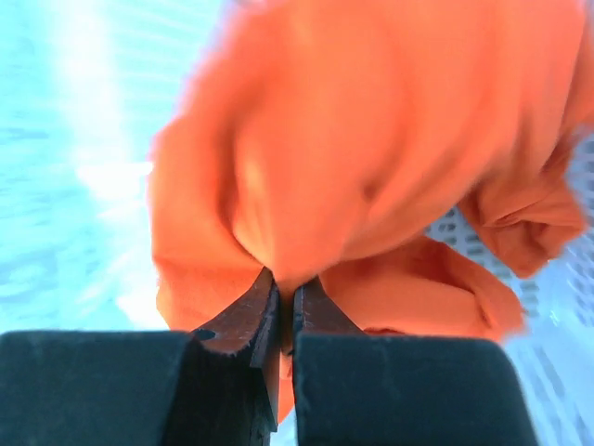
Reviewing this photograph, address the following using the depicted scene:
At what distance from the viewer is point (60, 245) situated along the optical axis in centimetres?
33.3

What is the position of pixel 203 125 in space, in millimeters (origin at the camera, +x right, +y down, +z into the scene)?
(-45, -43, 164)

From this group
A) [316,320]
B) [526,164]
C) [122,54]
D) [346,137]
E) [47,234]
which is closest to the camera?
[316,320]

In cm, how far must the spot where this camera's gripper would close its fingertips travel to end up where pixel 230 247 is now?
2.9

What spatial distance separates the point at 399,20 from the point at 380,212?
85 millimetres

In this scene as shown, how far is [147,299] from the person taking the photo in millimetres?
325

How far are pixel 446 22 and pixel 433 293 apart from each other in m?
0.13

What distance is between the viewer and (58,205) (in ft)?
1.06

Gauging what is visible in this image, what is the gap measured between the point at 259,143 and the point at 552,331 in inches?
9.68

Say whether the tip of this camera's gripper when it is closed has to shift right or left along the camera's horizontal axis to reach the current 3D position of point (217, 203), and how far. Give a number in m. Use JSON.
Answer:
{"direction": "left", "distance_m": 0.032}

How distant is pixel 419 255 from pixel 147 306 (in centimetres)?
24.4

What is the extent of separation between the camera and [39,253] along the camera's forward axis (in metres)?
0.34

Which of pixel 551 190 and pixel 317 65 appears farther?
pixel 551 190

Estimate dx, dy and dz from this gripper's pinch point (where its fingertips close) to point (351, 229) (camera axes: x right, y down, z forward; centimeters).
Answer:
(2.5, -1.5, 0.3)

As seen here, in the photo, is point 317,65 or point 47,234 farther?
point 47,234

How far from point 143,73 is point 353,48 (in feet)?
0.64

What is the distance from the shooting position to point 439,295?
0.637 ft

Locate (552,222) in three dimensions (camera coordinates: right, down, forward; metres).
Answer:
(0.144, 0.001, 0.209)

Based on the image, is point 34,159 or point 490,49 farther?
point 34,159

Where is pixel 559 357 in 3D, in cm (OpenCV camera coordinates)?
(18.3, 9.8, 26.0)

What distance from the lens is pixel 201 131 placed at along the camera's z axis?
16.3 cm

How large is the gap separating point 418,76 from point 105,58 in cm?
25.1

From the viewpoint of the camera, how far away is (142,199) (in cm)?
30.6

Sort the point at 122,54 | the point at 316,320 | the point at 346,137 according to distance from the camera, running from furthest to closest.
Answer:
1. the point at 122,54
2. the point at 346,137
3. the point at 316,320

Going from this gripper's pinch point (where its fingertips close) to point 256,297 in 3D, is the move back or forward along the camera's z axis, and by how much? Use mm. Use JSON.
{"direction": "back", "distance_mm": 49}

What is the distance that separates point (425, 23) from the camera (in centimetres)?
16.0

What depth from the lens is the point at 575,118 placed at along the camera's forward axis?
7.59 inches
